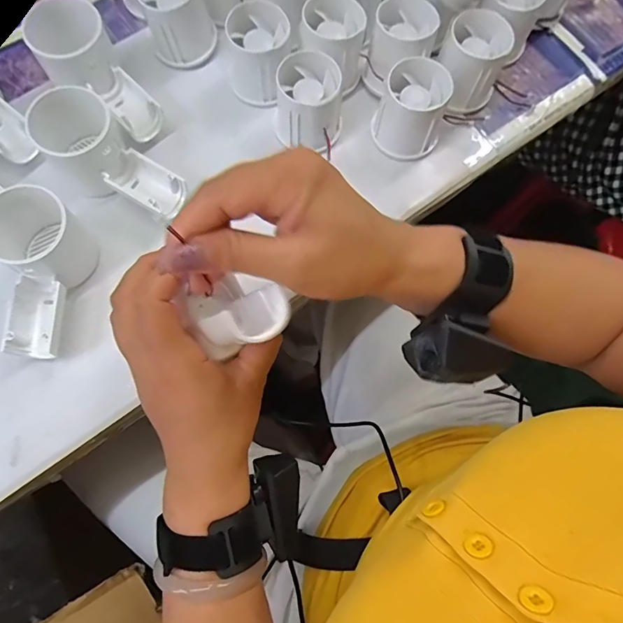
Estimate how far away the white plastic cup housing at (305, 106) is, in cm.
34.8
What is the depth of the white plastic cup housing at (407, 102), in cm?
34.8
